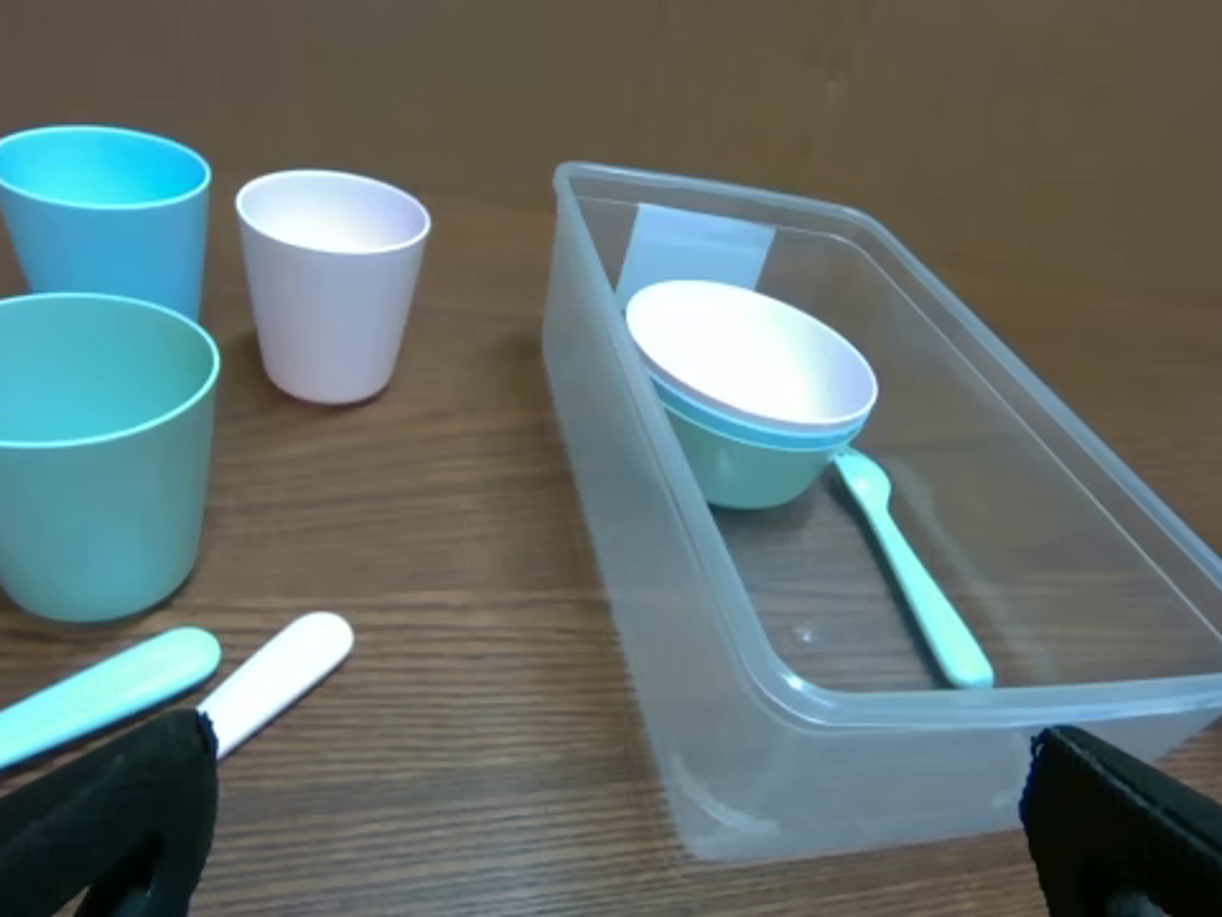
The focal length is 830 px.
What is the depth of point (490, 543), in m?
0.335
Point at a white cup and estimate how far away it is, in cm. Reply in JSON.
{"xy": [332, 227], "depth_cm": 37.1}
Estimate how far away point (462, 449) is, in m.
0.375
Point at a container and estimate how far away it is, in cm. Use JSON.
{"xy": [823, 755], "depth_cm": 19.8}
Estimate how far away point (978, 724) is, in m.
0.191
